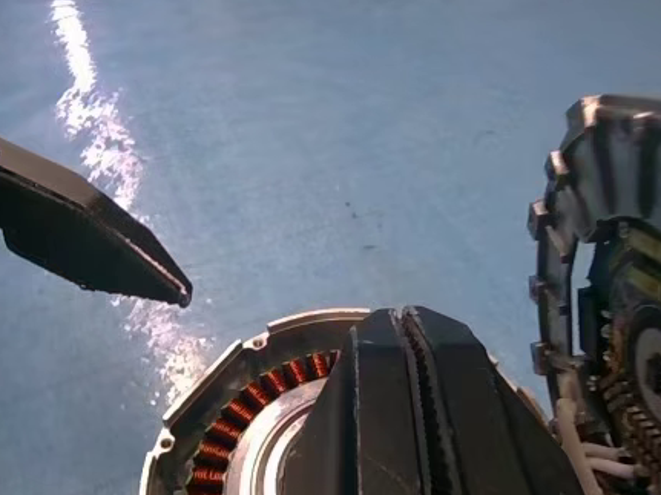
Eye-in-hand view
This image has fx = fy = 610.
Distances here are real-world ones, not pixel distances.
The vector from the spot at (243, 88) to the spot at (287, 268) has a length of 13 cm.
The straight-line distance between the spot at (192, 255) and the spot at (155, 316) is 3 cm.
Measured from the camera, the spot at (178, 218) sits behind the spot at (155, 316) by 4 cm.
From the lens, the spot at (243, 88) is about 31 cm away.
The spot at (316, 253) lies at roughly 23 cm from the camera.
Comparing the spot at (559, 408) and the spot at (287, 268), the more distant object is the spot at (287, 268).
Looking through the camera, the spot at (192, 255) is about 23 cm away.
